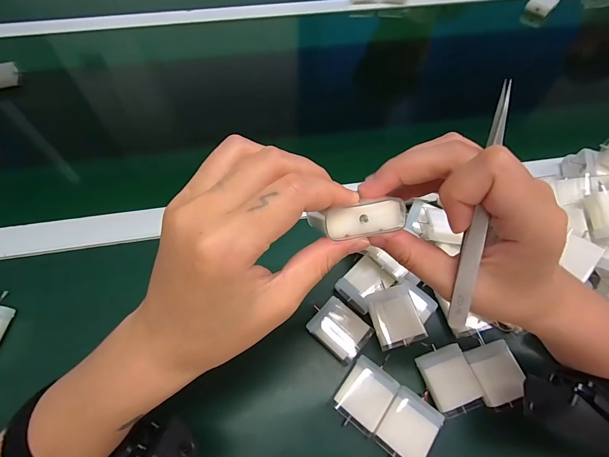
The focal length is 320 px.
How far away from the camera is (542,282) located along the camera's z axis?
16.4 cm

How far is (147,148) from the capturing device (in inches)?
73.93

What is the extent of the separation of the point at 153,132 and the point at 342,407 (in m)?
1.95

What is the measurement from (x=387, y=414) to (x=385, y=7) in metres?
0.69

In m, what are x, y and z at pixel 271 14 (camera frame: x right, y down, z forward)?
(-0.066, -0.427, 0.639)

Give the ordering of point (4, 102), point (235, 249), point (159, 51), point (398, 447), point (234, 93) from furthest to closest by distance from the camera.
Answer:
1. point (234, 93)
2. point (159, 51)
3. point (4, 102)
4. point (398, 447)
5. point (235, 249)

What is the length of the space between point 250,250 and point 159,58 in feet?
6.27

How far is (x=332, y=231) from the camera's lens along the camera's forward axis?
16.1cm

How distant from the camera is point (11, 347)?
320 mm

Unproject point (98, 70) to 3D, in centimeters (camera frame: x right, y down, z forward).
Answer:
(-97.9, -75.5, 152.6)

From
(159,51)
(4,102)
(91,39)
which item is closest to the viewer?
(4,102)

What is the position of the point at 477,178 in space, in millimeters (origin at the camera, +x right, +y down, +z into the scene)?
(73, -21, 135)

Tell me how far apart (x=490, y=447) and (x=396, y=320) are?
131 mm

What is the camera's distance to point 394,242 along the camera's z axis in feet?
0.56

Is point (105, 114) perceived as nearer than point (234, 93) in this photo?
Yes

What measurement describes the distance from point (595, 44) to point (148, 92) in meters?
2.09

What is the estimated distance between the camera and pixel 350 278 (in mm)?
325

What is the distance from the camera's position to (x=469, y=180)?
137 millimetres

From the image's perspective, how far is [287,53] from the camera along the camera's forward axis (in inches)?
75.26

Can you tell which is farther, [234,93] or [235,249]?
[234,93]

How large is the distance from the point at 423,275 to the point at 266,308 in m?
0.09

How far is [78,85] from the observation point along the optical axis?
152.1 cm

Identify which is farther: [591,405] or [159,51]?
[159,51]
